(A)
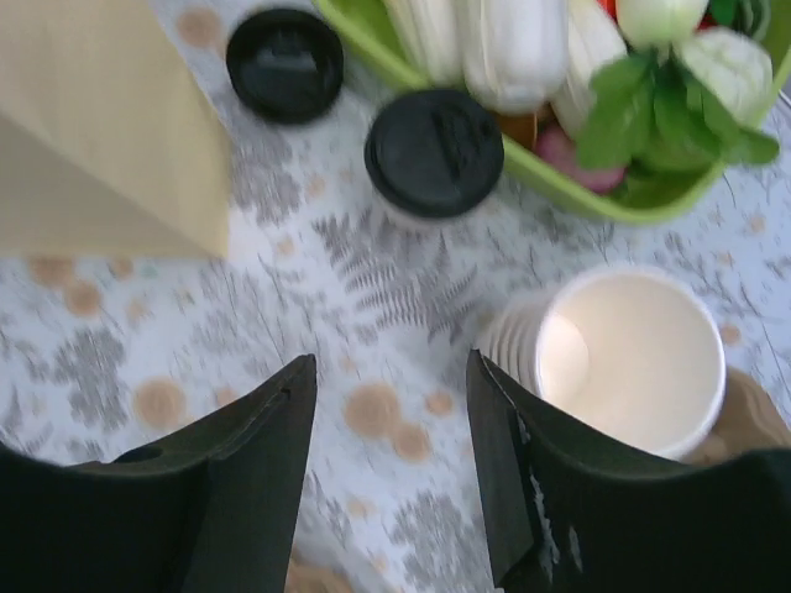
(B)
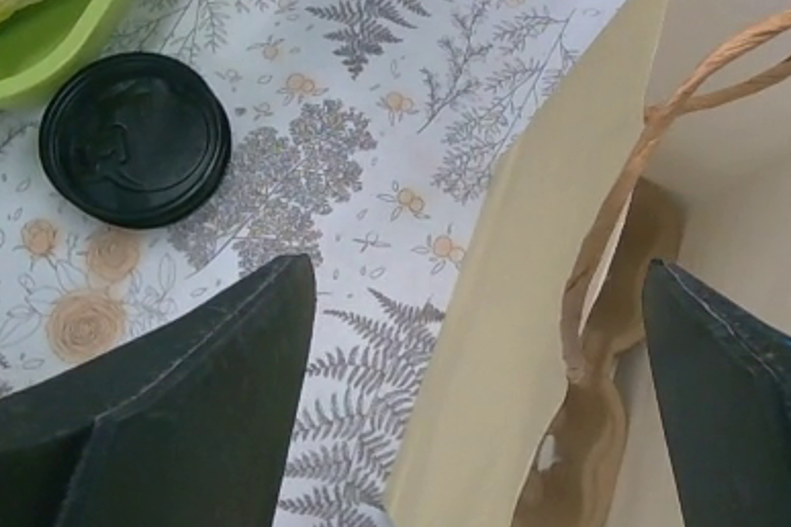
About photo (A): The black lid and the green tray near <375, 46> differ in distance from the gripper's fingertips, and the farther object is the black lid.
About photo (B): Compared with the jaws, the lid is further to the left in the image.
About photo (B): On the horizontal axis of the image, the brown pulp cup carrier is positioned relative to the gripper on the right.
